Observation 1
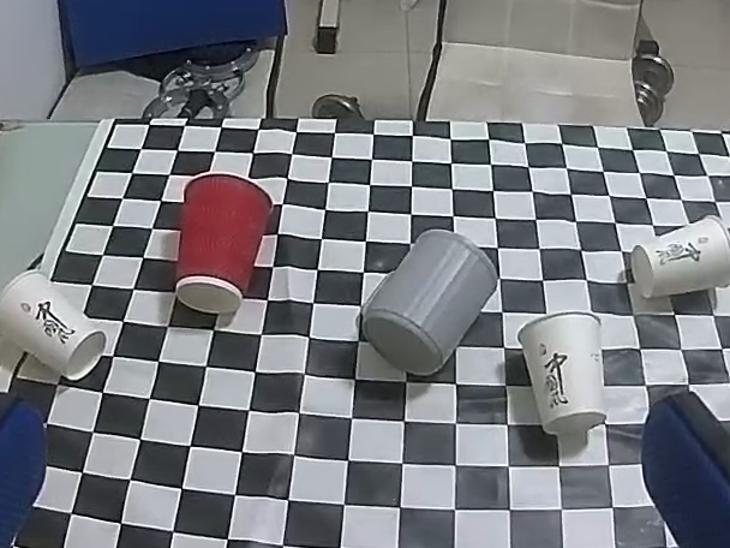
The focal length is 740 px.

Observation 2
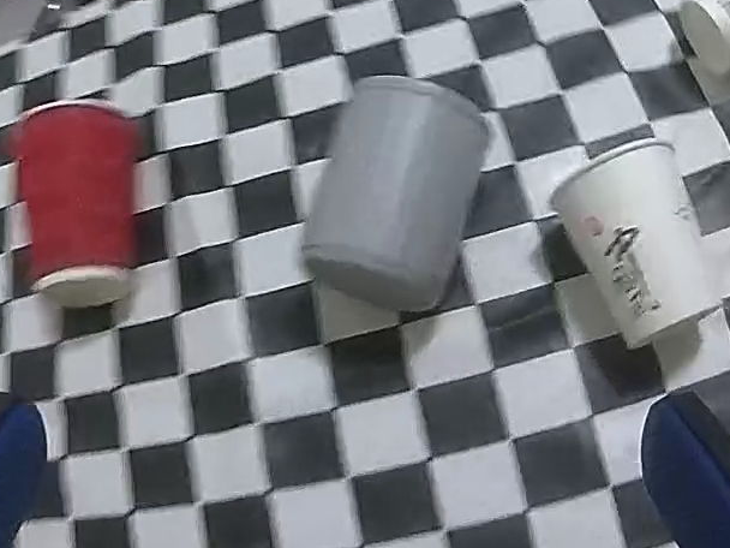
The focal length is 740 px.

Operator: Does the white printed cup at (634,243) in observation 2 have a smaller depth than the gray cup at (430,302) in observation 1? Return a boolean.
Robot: true
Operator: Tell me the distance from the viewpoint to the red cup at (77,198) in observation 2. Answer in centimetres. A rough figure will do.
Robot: ~42 centimetres
